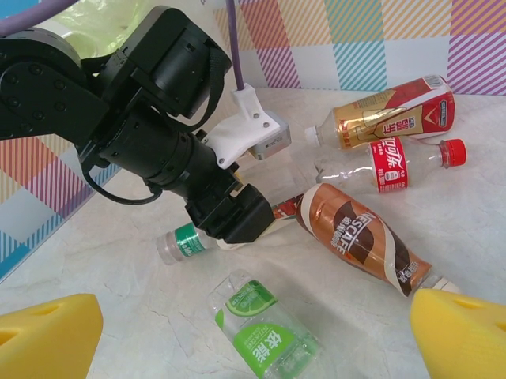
[request] In a pixel editor, which arrow, right or left, would you hold to drag a marker placed on the green-labelled bottle at pixel column 265, row 339 over to the brown Nescafe bottle at pixel column 356, row 241? Answer in JSON.
[reply] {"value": "right"}
[request] Does a tool sliding straight from the green-labelled bottle at pixel column 265, row 339 to the brown Nescafe bottle at pixel column 356, row 241 move toward the image's right edge? Answer in JSON.
[reply] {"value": "yes"}
